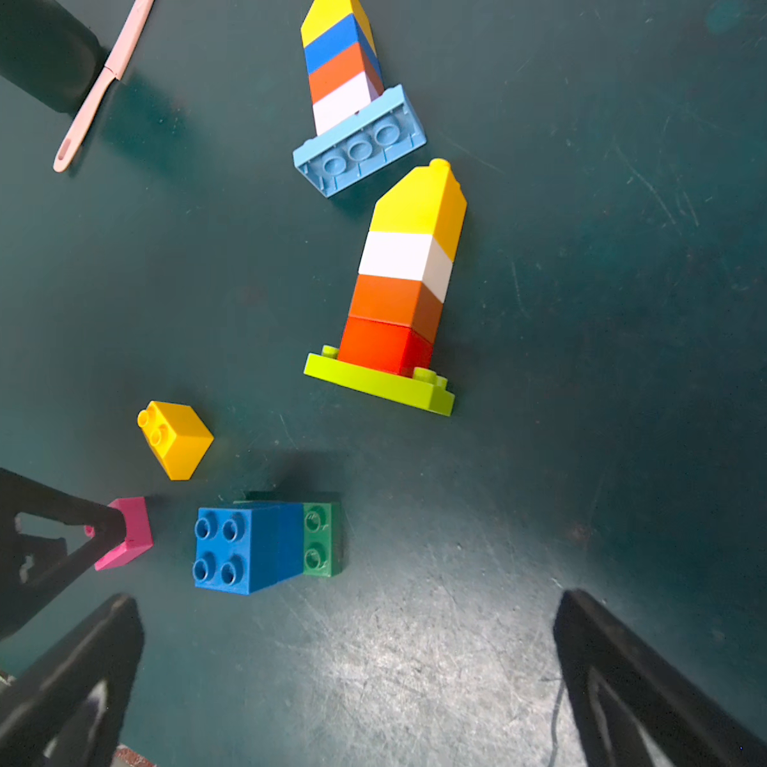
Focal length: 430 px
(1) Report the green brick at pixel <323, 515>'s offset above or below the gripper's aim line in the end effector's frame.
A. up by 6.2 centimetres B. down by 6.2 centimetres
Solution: B
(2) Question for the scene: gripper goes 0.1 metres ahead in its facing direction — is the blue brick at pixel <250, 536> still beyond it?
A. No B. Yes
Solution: A
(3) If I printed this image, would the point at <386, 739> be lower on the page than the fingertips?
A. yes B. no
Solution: A
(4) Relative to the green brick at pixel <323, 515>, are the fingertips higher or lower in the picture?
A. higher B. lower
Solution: B
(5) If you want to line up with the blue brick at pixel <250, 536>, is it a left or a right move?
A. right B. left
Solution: B
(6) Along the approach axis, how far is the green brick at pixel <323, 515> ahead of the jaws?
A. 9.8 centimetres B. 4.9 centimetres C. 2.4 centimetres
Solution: A
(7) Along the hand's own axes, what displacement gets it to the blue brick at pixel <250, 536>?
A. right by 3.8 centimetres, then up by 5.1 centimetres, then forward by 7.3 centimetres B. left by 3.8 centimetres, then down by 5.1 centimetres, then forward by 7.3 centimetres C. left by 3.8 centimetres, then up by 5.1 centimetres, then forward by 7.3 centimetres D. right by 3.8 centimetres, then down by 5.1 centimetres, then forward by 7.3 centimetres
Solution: B
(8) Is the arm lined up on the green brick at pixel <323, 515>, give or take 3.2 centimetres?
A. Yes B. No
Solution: B
